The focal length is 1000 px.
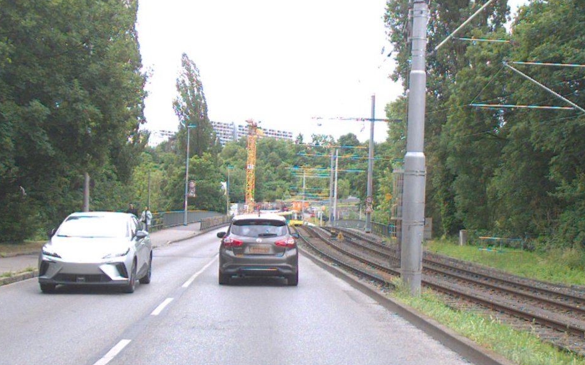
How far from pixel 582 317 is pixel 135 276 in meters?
9.69

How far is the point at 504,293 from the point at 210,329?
15489 mm

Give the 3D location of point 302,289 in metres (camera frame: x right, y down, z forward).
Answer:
(0.20, 2.08, 20.22)

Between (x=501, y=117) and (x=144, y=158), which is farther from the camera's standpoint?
(x=144, y=158)

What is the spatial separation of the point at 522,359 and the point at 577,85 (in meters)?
28.3

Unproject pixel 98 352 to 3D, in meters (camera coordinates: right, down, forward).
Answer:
(-2.11, 1.76, 10.78)

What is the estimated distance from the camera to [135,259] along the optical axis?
64.0 feet

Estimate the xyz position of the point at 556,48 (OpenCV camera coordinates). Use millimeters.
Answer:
(9773, -4731, 37204)

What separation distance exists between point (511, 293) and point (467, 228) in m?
29.6

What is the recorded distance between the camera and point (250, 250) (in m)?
21.1

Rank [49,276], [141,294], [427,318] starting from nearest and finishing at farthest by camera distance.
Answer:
1. [427,318]
2. [141,294]
3. [49,276]

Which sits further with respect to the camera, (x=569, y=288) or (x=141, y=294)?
(x=569, y=288)

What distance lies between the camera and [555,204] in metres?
52.3

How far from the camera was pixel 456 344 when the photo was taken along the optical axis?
11.8m

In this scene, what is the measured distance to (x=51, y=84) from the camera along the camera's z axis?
103 ft

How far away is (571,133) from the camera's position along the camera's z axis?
36321 millimetres

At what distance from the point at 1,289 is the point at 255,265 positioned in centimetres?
517

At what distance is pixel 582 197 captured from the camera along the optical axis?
45.3 m

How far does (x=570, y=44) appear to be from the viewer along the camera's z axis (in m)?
36.9

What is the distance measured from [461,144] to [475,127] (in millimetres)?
2749

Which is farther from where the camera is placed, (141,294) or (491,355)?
(141,294)

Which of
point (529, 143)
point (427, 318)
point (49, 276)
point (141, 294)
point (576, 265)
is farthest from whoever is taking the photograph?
point (529, 143)

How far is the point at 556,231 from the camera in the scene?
47615 mm
